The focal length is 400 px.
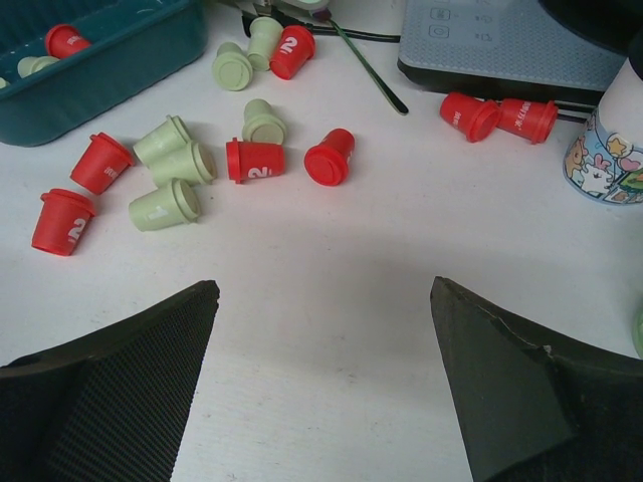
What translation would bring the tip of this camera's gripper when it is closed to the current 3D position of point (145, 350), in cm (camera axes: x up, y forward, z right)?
(-0.8, -5.5, -3.7)

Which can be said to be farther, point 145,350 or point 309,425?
point 309,425

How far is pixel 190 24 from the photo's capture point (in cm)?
35.2

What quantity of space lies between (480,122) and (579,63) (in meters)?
0.096

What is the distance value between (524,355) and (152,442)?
0.293ft

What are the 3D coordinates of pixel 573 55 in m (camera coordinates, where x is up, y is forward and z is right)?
(0.156, 0.325, 0.207)

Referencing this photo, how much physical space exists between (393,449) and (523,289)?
0.466 ft

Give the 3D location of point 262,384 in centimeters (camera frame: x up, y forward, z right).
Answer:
(-8.9, 24.9, -3.9)

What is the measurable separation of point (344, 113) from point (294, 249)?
0.145 metres

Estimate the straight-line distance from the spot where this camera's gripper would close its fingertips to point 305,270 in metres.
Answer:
0.137

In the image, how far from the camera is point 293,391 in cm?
24.7

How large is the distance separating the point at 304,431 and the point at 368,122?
257 mm

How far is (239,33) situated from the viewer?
412 mm

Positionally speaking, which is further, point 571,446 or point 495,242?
point 495,242

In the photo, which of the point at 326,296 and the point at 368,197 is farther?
the point at 368,197

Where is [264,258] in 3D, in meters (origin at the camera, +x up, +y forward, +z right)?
(-0.011, 0.290, -0.044)

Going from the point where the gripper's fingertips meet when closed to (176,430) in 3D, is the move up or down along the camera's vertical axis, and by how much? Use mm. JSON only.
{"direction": "down", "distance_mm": 36}

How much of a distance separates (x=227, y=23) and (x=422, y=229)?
31.1cm

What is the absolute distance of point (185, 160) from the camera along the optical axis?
296 millimetres

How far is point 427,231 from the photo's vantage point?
300 mm

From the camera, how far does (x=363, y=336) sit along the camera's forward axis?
263 millimetres

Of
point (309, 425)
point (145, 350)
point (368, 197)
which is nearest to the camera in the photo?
point (145, 350)

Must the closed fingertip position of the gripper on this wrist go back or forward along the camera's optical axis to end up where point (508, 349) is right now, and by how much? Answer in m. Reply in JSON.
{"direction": "back", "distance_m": 0.063}

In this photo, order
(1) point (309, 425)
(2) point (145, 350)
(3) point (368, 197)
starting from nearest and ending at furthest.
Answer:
(2) point (145, 350)
(1) point (309, 425)
(3) point (368, 197)

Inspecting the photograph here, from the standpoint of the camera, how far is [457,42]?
0.333 meters

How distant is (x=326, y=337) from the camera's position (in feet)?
0.862

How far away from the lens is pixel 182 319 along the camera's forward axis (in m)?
0.117
